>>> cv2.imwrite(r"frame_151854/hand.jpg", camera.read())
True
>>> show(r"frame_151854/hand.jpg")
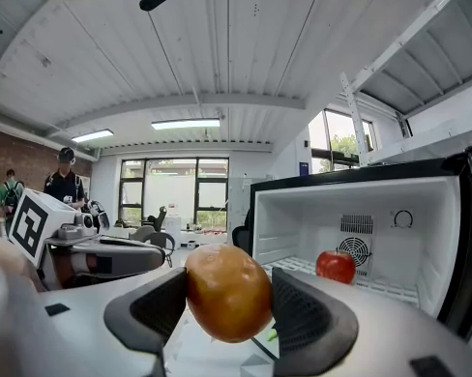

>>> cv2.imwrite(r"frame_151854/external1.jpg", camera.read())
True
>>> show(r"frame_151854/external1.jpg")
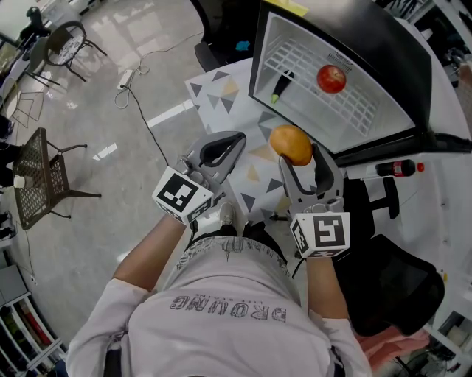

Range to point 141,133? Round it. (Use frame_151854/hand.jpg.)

10 feet

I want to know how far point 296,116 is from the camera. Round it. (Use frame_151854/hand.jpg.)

8 feet

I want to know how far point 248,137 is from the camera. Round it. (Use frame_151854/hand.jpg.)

12 feet

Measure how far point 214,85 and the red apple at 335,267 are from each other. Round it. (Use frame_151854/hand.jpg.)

8 feet

